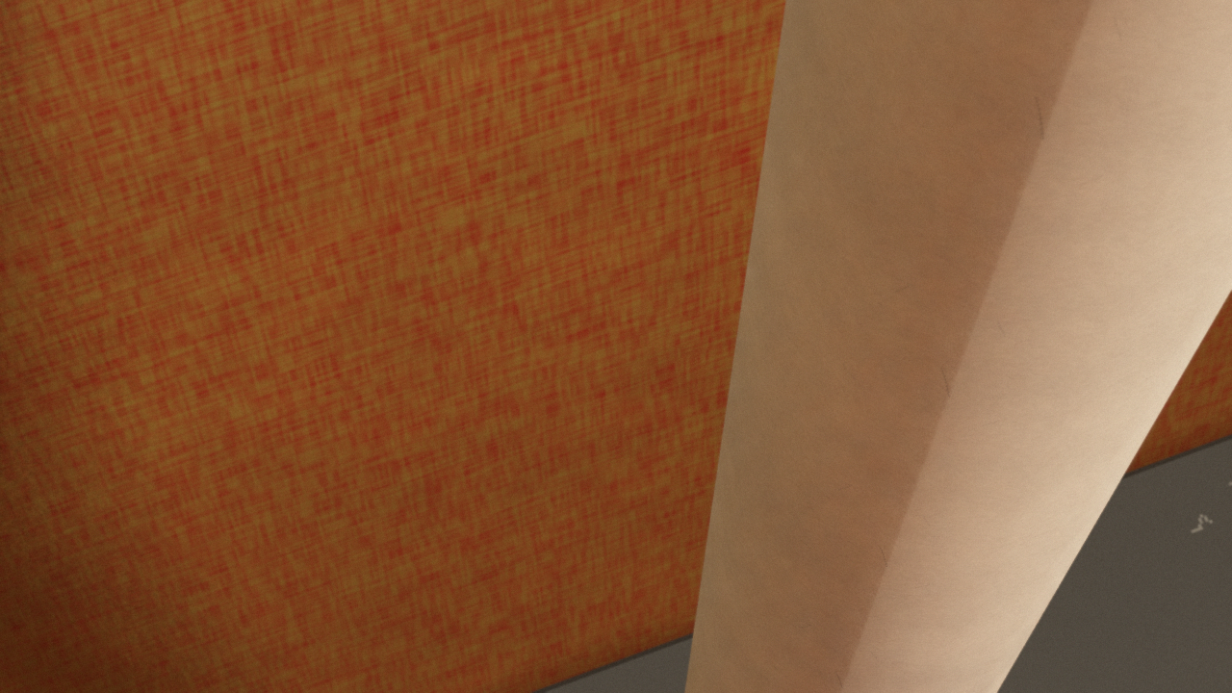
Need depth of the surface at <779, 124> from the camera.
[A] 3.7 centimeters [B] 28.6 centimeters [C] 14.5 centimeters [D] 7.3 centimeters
[B]
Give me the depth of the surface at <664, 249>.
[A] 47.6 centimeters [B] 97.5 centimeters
[B]
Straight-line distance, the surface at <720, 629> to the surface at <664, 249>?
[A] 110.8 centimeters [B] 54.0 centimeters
[B]
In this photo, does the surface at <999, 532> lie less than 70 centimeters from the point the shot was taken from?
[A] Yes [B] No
[A]
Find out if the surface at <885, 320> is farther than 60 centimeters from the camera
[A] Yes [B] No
[B]
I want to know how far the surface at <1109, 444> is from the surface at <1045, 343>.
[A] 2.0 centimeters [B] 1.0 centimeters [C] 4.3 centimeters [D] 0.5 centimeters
[C]
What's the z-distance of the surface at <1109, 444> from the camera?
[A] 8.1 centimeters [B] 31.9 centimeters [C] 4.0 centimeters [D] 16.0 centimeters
[B]
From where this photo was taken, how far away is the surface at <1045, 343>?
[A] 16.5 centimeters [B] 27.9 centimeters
[B]
